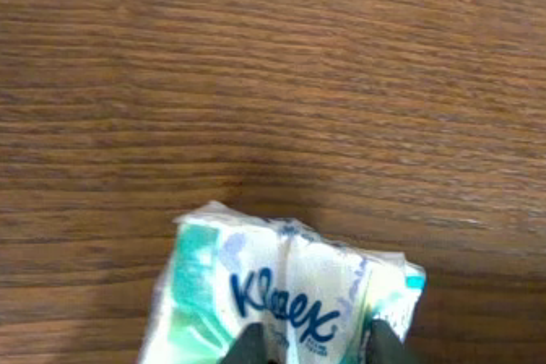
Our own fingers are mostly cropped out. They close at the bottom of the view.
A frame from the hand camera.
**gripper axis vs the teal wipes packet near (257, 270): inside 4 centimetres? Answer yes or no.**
yes

